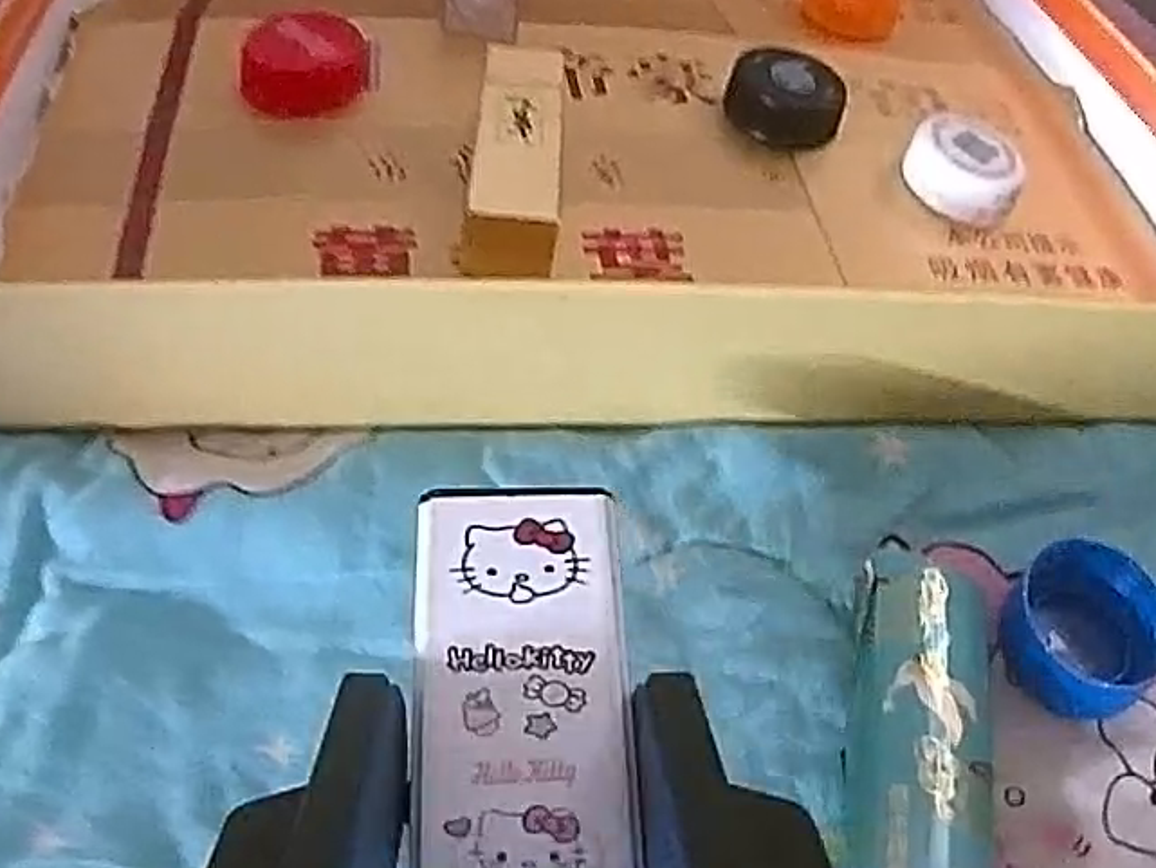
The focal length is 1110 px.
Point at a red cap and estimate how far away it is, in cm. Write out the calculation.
Pixel: (300, 67)
Opposite edges: (238, 64), (370, 64)
Size in the image = 370 - 238 = 132 px
True size: about 3.0 cm
Distance from the camera = focal length * true size / size in the image = 1110 * 3.0 / 132 = 25.2 cm
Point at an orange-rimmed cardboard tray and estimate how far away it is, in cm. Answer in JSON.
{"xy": [100, 239], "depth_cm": 21.4}
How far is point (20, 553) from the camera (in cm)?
16.2
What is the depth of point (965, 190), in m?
0.243
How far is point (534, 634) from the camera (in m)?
0.125
